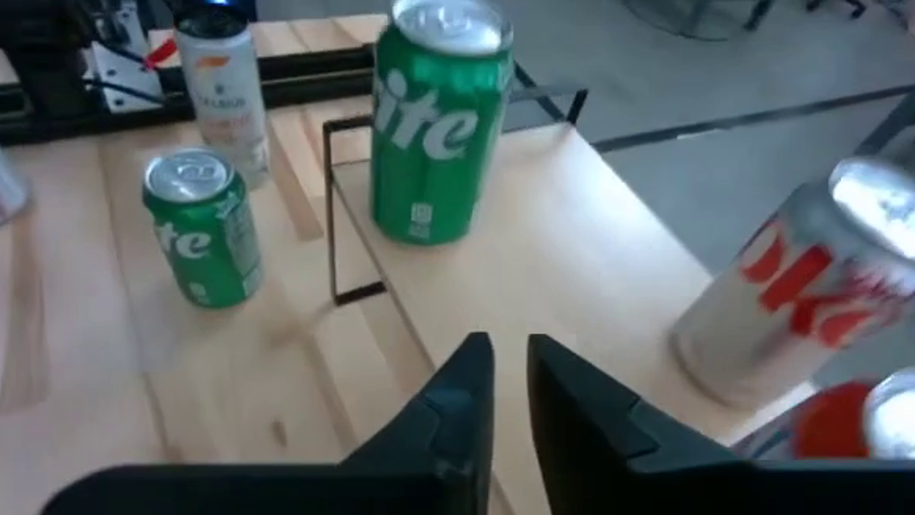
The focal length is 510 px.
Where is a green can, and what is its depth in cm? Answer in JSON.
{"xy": [441, 49], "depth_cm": 21.3}
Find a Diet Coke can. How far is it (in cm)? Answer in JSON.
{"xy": [862, 243], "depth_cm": 19.2}
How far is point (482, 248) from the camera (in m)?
0.314
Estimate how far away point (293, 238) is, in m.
0.475
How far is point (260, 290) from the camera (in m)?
0.434
